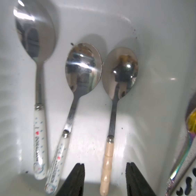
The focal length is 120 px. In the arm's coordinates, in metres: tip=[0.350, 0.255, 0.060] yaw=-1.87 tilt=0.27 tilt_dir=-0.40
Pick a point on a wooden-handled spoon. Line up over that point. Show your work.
Wooden-handled spoon: pixel (120, 74)
Going straight down, the gripper lands at: (100, 137)
Error right in the picture ~ 0.018 m
Error up in the picture ~ 0.073 m
Picture right, in the arm's axes = (cos(yaw), sin(yaw)) = (cos(-1.87), sin(-1.87)) = (-0.295, -0.956)
Picture up, in the arm's axes = (-sin(yaw), cos(yaw)) = (0.956, -0.295)
Move = error right * picture right + error up * picture up = 0.018 * (-0.295, -0.956) + 0.073 * (0.956, -0.295) = (0.064, -0.039) m
New position = tip + move = (0.350, 0.255) + (0.064, -0.039) = (0.414, 0.216) m
Length of the move = sqrt(0.064**2 + (-0.039)**2) = 0.075 m
Lined up to begin with (within 0.02 m)? 0.075 >= 0.02, so no
